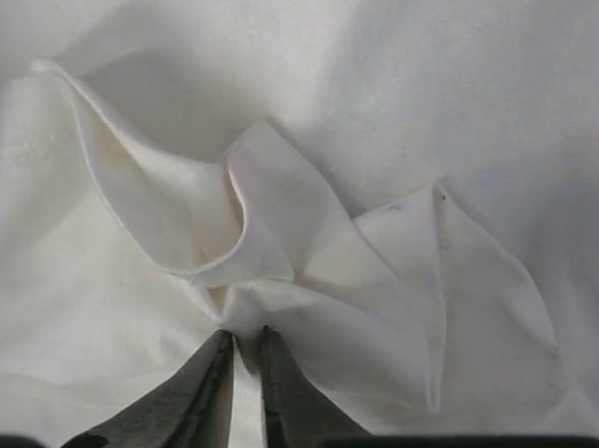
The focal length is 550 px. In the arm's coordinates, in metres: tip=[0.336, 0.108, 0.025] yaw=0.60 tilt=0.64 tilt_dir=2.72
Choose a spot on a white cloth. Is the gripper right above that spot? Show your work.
White cloth: pixel (525, 73)
Where the gripper would land: (245, 344)
Offset right in the picture ≈ 0.060 m
Offset up in the picture ≈ 0.069 m
Picture right, in the arm's axes = (cos(yaw), sin(yaw)) = (cos(0.60), sin(0.60)) = (0.825, 0.565)
Picture up, in the arm's axes = (-sin(yaw), cos(yaw)) = (-0.565, 0.825)
Move = offset right × picture right + offset up × picture up = 0.060 × (0.825, 0.565) + 0.069 × (-0.565, 0.825) = (0.011, 0.091) m
Target = tip + move = (0.336, 0.108) + (0.011, 0.091) = (0.347, 0.199) m
Distance to move = √(0.011² + 0.091²) = 0.092 m
Lined up (within 0.02 m)? 0.092 ≥ 0.02, so no
